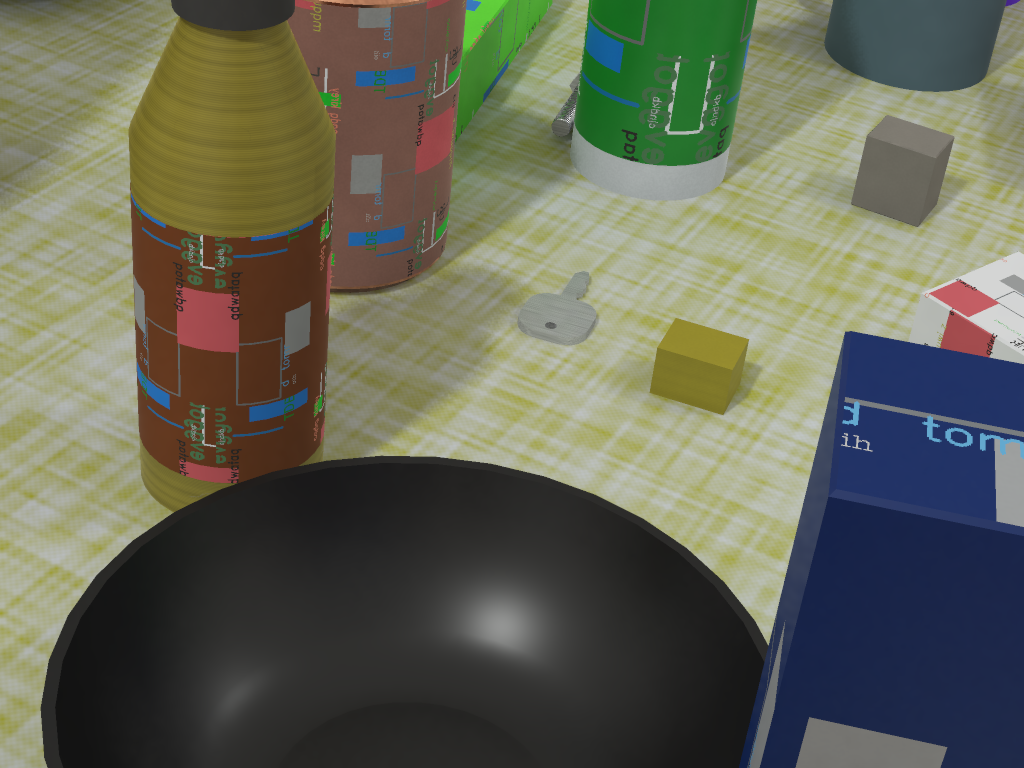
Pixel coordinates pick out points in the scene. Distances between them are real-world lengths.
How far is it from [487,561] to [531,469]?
0.251ft

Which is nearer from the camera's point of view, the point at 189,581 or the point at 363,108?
the point at 189,581

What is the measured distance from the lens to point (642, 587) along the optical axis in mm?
440

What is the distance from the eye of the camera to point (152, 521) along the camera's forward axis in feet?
1.619

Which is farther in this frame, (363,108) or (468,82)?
(468,82)

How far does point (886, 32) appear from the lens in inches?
30.04

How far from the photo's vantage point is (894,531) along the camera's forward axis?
0.224 meters

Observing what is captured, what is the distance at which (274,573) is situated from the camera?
1.458ft

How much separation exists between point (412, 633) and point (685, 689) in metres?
0.073

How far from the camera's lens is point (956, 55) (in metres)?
0.766

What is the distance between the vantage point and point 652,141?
0.656 m

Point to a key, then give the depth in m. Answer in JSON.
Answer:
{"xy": [559, 314], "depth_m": 0.594}

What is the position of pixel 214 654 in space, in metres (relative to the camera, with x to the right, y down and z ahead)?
(-0.072, 0.066, 0.430)

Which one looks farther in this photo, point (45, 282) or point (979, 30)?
point (979, 30)

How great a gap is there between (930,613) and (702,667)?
197mm

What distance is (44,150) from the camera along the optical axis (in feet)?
2.159

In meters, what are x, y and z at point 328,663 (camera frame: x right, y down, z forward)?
(-0.046, 0.070, 0.444)

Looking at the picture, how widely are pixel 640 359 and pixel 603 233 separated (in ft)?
0.264
